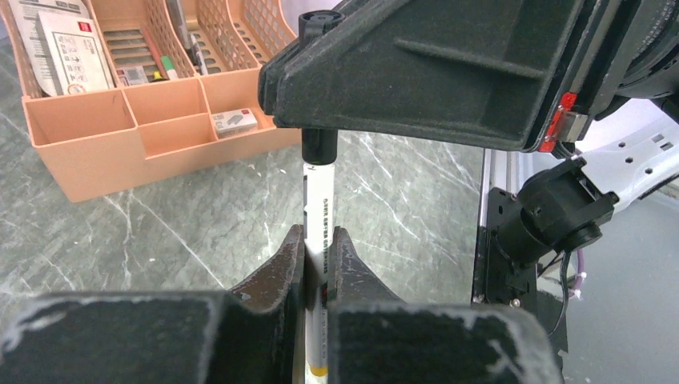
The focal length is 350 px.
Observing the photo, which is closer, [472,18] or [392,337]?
[392,337]

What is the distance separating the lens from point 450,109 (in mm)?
102

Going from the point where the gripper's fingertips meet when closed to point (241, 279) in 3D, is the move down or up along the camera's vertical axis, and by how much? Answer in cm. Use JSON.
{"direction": "down", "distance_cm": 7.2}

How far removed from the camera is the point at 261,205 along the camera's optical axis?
0.42 m

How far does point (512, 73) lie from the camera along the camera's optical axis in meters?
0.10

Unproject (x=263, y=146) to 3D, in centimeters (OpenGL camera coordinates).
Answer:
(-10.1, 6.3, -46.2)

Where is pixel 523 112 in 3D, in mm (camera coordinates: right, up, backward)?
(56, 25, -104)

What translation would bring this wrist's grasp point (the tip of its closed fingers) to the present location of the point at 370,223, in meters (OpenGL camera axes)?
(0.047, -0.020, -0.296)

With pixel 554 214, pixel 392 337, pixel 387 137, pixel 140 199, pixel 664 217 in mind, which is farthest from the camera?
pixel 664 217

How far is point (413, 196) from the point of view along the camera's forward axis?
491mm

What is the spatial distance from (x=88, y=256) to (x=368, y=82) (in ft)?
1.21

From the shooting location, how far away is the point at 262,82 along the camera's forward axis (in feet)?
0.31

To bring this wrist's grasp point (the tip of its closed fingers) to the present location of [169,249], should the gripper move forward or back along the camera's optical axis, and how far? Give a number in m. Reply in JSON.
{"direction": "forward", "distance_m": 0.213}

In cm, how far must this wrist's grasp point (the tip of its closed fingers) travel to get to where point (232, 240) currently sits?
26.4

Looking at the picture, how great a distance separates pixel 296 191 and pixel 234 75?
0.16 metres

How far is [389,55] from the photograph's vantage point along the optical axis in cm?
8.8

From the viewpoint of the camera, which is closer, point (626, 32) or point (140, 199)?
point (626, 32)

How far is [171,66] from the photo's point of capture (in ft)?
1.61

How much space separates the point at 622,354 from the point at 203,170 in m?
0.56

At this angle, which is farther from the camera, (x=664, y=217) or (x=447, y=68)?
(x=664, y=217)

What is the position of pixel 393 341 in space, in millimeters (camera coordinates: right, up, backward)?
(5, -14, -32)

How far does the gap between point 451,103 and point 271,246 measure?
0.32 m

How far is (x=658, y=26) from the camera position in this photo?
0.12m

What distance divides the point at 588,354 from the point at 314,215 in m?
0.47

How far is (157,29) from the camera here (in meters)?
0.52

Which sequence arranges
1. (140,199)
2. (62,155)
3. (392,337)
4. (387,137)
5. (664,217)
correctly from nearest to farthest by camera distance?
(392,337) < (62,155) < (140,199) < (387,137) < (664,217)

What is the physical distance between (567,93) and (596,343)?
45.1cm
